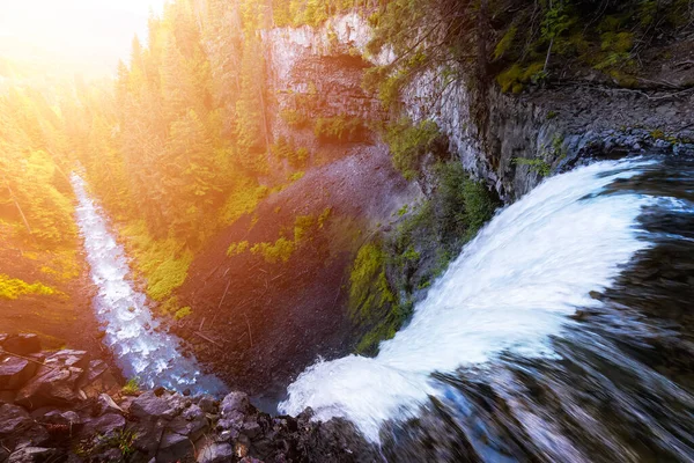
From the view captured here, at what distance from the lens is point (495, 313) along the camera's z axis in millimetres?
4469

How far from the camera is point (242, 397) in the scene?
943 cm

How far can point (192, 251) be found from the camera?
2366cm

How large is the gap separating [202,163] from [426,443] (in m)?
26.0

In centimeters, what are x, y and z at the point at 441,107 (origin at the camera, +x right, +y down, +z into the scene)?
(410, -541, 1255)

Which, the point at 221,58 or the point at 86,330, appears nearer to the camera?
the point at 86,330

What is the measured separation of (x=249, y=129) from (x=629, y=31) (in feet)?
84.5

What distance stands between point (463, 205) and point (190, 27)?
42.2m

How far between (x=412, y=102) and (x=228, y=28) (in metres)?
25.1

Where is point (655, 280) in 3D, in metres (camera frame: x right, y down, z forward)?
(3.55, 0.57, 3.32)

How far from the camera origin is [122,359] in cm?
1634

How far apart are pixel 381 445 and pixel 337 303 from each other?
1070 centimetres

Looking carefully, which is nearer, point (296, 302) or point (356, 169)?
point (296, 302)

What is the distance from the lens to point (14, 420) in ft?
23.5

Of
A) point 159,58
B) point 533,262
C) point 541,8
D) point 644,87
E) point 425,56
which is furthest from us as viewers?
point 159,58

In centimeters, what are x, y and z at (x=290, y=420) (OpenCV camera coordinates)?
(-160, 539, 823)

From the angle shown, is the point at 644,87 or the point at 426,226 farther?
the point at 426,226

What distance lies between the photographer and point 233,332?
16.2 meters

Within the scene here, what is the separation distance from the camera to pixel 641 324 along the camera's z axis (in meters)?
3.03

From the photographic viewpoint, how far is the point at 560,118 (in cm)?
653

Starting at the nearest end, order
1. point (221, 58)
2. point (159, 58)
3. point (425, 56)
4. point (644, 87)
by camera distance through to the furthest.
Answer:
1. point (644, 87)
2. point (425, 56)
3. point (221, 58)
4. point (159, 58)

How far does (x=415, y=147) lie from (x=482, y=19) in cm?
692

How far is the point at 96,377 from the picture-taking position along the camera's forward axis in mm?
9797
